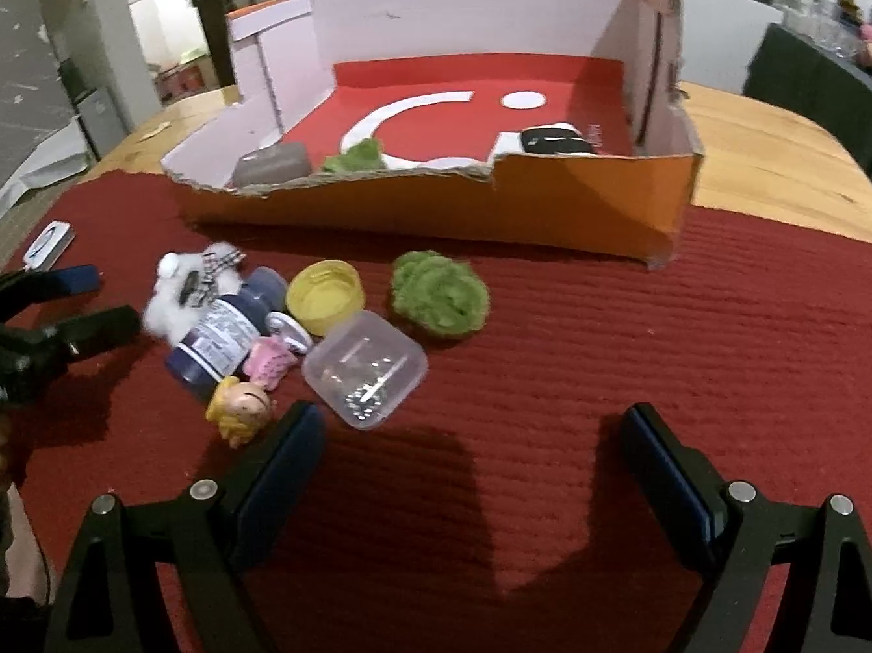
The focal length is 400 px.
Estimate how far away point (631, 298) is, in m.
0.150
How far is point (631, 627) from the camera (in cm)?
7.7
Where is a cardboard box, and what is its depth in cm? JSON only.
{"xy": [538, 207], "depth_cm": 14.0}
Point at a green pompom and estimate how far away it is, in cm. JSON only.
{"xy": [441, 298], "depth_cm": 13.3}
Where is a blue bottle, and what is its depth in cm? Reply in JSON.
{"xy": [227, 330], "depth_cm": 12.6}
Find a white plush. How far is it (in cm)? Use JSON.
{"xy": [191, 288], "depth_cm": 14.7}
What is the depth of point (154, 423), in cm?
12.4
